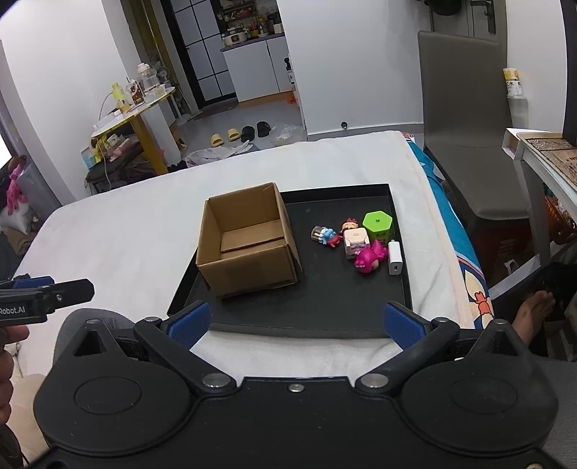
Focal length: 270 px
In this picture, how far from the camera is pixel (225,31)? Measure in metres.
2.302

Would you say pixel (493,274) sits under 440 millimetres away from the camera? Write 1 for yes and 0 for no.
0

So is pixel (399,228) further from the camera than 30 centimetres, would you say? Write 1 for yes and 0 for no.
1

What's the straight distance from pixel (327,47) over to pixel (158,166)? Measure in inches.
50.3

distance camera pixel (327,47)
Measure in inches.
51.7

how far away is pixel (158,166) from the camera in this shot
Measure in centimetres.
148.0

